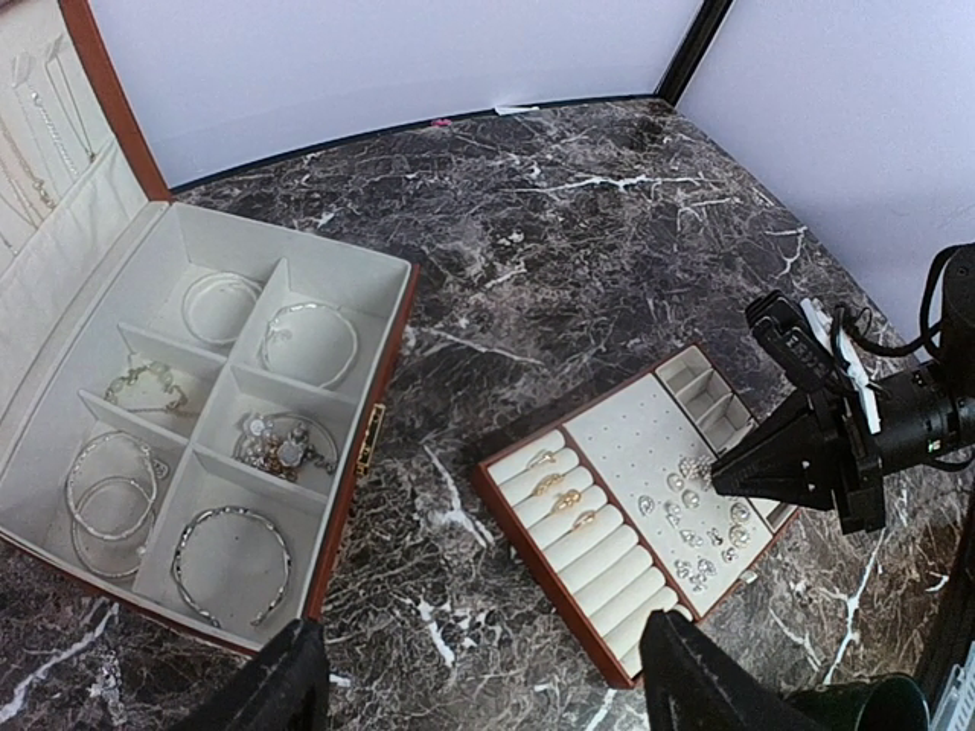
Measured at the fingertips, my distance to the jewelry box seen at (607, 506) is 0.216 meters.
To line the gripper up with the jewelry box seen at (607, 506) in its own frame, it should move 0.074 meters right and 0.106 meters down.
